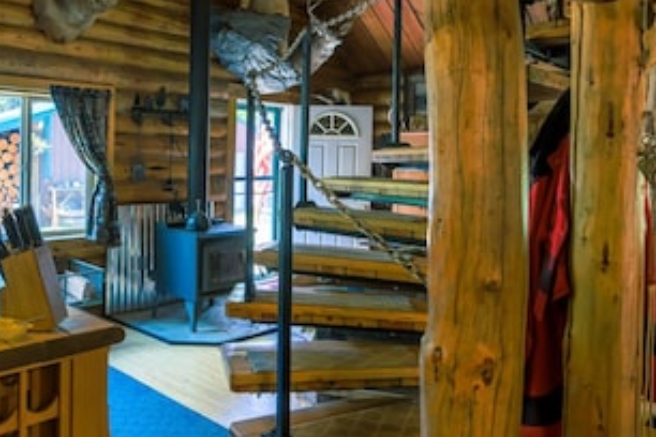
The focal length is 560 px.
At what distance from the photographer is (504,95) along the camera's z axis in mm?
1633

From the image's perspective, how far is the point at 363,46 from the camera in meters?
7.12

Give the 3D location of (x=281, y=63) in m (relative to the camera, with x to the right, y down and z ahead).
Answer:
(-0.50, -1.60, 5.60)

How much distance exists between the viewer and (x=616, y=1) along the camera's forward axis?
266cm

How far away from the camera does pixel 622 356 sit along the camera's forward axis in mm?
2800

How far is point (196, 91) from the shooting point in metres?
5.08

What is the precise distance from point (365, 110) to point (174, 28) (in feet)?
8.41

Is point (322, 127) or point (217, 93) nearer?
point (217, 93)

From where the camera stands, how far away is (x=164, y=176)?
545cm

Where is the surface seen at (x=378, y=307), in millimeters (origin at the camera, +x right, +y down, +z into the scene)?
(175, 353, 2388)

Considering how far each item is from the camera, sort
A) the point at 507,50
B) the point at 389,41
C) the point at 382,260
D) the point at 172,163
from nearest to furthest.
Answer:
the point at 507,50, the point at 382,260, the point at 172,163, the point at 389,41

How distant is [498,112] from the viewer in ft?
5.31

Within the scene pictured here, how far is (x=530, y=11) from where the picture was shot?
4.21 m

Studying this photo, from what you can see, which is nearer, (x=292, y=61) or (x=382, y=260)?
(x=382, y=260)

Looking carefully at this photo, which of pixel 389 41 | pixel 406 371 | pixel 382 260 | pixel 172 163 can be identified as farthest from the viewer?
pixel 389 41

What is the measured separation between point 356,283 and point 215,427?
1.29 m

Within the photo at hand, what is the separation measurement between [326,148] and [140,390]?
4.10 metres

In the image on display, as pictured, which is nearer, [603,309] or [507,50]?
[507,50]

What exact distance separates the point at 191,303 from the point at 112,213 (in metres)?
1.11

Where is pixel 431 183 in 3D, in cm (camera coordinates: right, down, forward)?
(28, -11, 169)

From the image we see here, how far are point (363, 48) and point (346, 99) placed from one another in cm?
67

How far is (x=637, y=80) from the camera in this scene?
107 inches

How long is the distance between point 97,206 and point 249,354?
3169mm
